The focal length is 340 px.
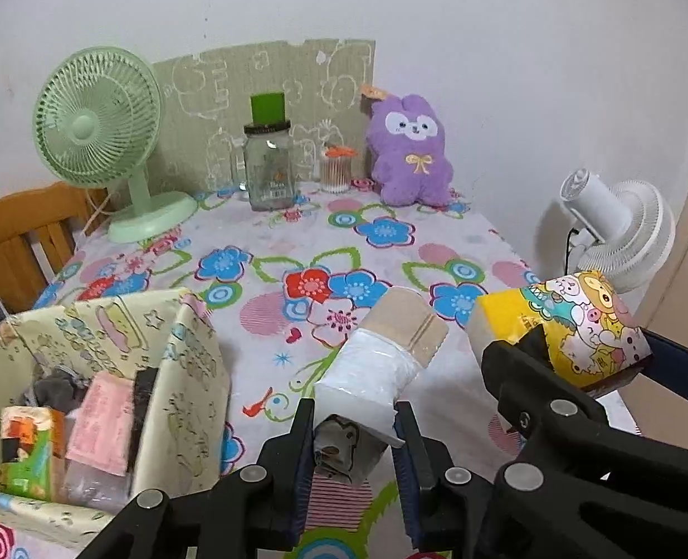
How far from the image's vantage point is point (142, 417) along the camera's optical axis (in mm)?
182

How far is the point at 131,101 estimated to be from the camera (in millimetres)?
346

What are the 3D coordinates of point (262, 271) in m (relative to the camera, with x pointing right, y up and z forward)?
(-0.094, 0.010, 0.387)

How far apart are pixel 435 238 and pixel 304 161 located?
0.324 metres

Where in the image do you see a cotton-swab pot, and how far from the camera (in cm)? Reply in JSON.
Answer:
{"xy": [337, 170], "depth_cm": 58.1}

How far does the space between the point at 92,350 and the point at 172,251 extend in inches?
10.32

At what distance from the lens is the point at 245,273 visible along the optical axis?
397 mm

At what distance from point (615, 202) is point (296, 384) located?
71.8cm

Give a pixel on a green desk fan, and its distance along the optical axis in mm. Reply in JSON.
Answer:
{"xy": [97, 126], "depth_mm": 337}

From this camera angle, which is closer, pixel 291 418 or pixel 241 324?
pixel 291 418

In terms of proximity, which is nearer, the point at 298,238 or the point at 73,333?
the point at 73,333

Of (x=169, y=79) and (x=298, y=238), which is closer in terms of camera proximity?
(x=298, y=238)

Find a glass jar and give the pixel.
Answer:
[269, 163]

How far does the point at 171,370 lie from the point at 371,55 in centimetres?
61.7

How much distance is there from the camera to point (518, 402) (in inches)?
3.26

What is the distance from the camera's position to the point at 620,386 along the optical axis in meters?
0.105

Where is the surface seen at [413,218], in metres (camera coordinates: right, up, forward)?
(0.105, 0.096, 0.516)

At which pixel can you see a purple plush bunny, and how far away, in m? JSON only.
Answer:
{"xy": [410, 152], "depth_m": 0.527}

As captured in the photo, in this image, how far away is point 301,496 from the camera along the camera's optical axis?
0.072 m

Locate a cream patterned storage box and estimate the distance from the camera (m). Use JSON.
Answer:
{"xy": [180, 377], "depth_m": 0.158}

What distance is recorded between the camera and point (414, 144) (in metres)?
0.527

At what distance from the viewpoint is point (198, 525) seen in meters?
0.056
